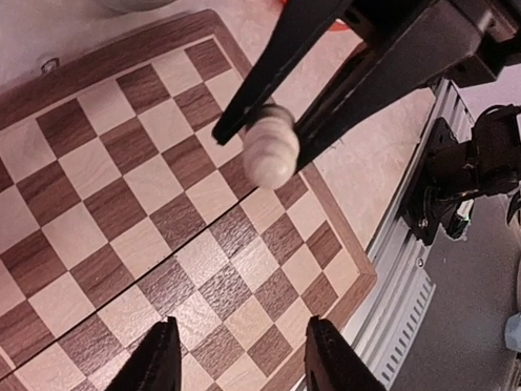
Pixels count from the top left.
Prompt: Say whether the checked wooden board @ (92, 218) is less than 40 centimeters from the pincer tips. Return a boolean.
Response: True

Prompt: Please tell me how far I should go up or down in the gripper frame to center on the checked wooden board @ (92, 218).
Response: 4.0 centimeters down

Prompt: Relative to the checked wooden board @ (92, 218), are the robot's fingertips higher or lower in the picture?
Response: Lower

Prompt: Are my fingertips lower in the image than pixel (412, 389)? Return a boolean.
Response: False

